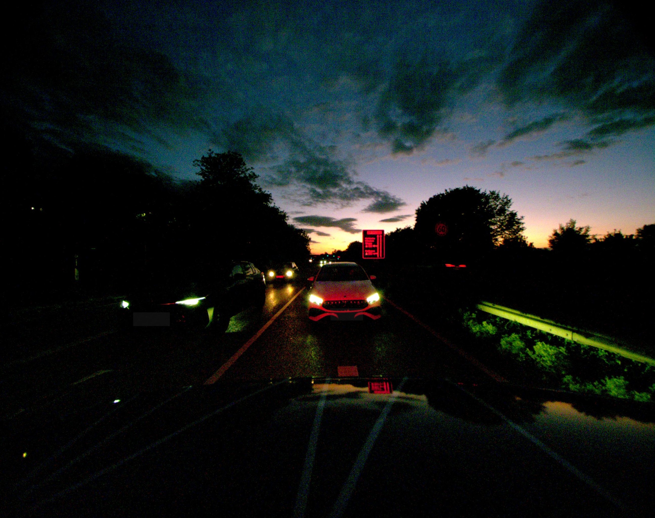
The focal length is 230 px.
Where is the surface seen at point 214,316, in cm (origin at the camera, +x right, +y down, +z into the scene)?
(-236, 113, 475)

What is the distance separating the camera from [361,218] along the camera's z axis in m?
25.8

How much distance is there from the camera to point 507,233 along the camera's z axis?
89.1 ft

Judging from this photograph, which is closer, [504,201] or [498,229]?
[498,229]

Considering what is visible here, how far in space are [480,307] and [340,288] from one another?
3.02 meters

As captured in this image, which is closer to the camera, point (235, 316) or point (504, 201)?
point (235, 316)

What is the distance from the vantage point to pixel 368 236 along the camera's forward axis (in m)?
26.2

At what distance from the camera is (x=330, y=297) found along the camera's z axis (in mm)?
5320

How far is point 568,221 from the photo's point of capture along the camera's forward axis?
1129 inches

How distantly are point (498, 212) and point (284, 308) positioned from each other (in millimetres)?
30072

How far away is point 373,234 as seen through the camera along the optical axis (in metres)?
26.2

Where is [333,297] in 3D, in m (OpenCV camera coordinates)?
(0.11, 0.83, 5.32)

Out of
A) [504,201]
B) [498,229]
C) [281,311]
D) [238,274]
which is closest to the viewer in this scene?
[238,274]

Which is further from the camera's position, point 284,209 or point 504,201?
point 284,209

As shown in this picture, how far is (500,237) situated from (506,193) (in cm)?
550

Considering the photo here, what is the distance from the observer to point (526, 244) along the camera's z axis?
199 feet

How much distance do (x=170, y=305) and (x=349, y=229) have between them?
75.5ft

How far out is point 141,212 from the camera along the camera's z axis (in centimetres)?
4197

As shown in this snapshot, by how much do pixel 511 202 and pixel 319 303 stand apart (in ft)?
115

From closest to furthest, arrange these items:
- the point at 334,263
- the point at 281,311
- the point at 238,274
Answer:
the point at 238,274 → the point at 281,311 → the point at 334,263

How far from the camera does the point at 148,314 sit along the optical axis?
4.11 metres

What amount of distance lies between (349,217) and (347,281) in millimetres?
19514

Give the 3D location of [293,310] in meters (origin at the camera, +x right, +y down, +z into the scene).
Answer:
(-1.21, 1.64, 7.78)
